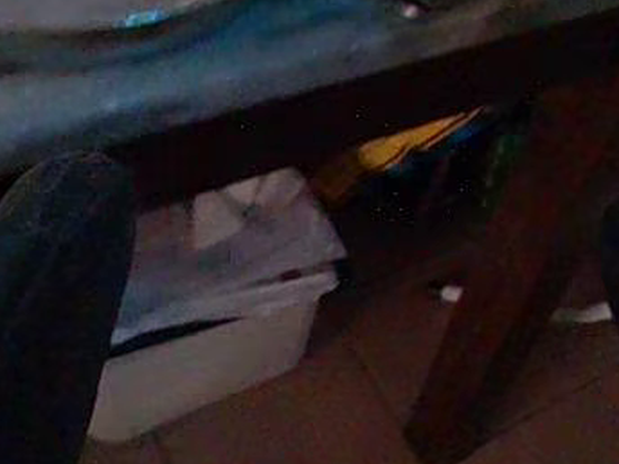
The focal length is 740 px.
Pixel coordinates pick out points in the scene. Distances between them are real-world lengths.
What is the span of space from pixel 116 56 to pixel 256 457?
71.8 centimetres

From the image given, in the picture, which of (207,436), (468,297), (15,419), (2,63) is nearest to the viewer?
(15,419)

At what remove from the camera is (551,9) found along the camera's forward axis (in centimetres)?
27.8

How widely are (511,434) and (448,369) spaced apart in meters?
0.23

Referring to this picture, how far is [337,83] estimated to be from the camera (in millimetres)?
250

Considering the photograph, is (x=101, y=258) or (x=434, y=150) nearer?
(x=101, y=258)

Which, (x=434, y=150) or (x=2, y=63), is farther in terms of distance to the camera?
(x=434, y=150)

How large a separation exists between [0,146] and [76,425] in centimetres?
14.5

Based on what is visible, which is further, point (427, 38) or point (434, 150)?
point (434, 150)

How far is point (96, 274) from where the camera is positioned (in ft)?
0.28

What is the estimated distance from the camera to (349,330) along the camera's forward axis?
98.6 centimetres

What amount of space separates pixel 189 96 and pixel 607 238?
155mm

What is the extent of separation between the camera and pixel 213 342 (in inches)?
30.42

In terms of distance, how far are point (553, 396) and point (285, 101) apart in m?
0.82

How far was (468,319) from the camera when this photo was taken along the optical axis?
0.69 metres

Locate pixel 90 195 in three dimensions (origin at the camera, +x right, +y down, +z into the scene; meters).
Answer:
(-0.025, -0.004, 0.085)

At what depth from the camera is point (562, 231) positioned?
20.97 inches

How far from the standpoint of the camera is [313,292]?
0.77m

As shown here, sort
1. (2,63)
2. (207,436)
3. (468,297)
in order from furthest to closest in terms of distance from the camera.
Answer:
1. (207,436)
2. (468,297)
3. (2,63)

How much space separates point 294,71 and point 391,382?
29.75 inches

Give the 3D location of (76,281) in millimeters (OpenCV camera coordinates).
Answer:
(-24, 5, 77)

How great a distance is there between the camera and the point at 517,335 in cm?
66.1

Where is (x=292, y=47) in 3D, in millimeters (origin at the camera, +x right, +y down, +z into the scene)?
(-6, -61, 240)
